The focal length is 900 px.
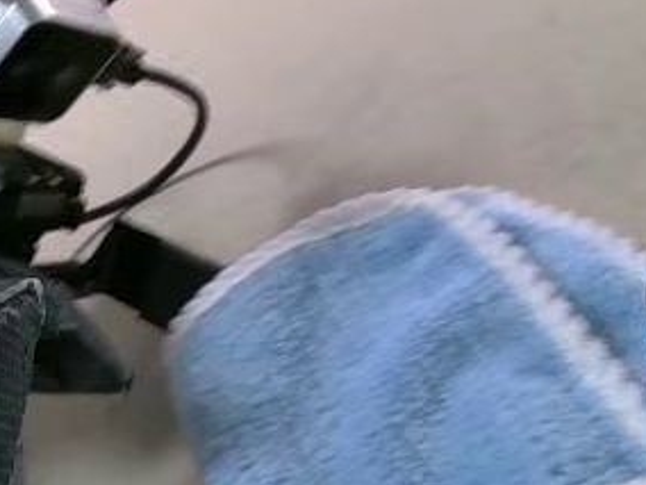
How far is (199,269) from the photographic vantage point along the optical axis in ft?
0.93

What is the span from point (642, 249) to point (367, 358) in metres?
0.07

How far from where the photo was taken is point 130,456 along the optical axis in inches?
11.28

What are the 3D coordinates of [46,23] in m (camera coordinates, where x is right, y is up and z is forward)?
(-0.079, 0.062, 0.250)

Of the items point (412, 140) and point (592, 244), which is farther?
point (412, 140)

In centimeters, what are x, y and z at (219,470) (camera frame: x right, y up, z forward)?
(-2.7, -5.9, 23.4)

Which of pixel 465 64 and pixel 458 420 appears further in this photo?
pixel 465 64

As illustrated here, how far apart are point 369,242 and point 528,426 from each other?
8.5 cm

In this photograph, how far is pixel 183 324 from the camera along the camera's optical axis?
265mm

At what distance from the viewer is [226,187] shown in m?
0.37

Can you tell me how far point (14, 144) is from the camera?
11.07 inches

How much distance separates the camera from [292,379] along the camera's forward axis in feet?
0.79

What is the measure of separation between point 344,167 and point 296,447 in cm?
13.0

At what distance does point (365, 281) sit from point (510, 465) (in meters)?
0.08

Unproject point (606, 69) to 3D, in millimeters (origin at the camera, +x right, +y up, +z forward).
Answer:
(86, 53, 279)

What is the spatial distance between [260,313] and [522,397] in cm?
8.6

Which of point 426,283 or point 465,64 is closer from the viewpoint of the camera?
point 426,283

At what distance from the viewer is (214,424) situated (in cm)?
24.4

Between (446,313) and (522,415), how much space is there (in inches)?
1.59

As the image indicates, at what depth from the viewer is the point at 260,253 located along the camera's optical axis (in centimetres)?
26.8

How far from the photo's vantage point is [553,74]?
0.960ft
